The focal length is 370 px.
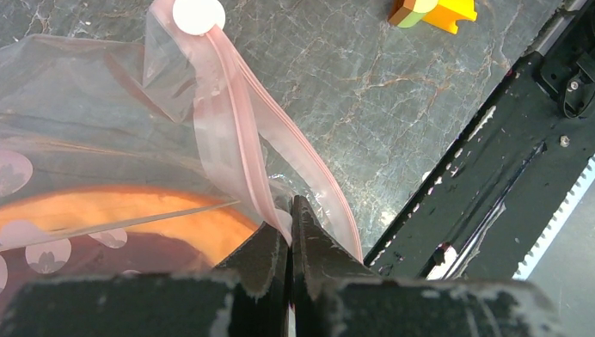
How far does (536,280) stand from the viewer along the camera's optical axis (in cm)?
34.8

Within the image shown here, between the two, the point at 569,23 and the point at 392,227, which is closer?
the point at 392,227

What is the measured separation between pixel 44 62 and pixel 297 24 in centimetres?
20.8

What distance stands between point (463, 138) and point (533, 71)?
0.342ft

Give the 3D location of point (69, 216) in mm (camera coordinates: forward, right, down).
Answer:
(287, -177, 37)

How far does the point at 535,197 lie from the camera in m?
0.353

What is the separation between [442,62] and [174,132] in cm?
25.1

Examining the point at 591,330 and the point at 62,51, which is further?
the point at 591,330

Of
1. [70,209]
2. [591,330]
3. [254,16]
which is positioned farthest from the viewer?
[591,330]

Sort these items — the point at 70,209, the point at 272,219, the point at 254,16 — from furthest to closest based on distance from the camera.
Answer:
the point at 254,16 > the point at 70,209 > the point at 272,219

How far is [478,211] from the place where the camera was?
343 millimetres

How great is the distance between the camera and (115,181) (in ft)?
0.972

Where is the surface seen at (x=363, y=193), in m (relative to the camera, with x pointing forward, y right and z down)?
(0.325, 0.057, 0.022)

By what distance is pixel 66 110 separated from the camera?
0.966 ft

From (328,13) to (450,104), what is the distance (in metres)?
0.142

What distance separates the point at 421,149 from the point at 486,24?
0.474ft

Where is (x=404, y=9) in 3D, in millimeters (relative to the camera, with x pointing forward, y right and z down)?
(315, 92, -137)

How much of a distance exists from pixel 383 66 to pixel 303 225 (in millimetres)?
260

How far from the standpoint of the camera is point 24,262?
281 mm

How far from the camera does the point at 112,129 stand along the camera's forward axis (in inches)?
11.86

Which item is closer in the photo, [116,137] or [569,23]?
[116,137]

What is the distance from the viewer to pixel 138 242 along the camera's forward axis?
28.7 centimetres

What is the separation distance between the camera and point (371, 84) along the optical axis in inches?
13.07
